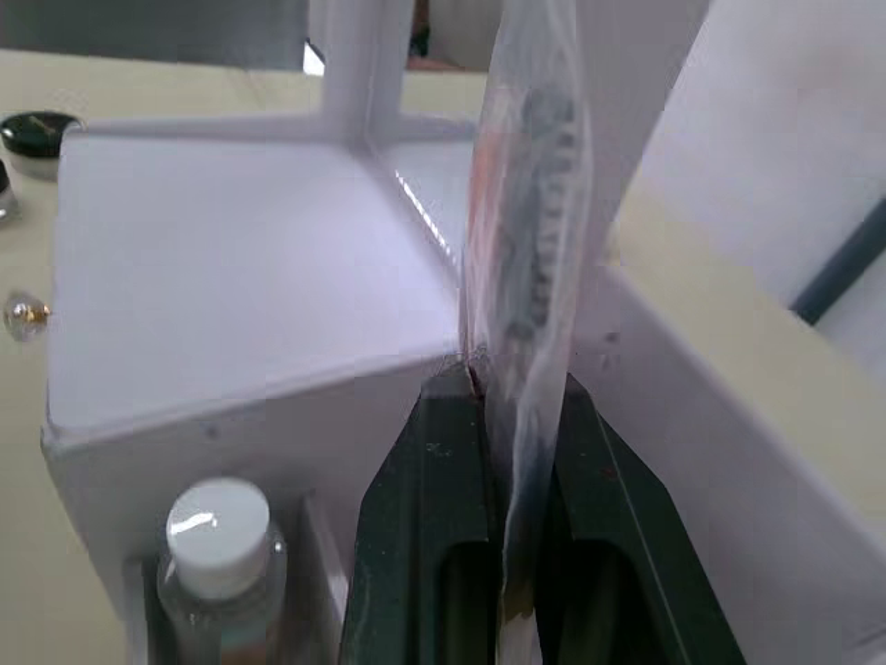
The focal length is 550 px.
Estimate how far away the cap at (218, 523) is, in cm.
13.2
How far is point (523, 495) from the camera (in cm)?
6.4
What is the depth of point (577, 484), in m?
0.061
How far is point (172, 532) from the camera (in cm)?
12.5
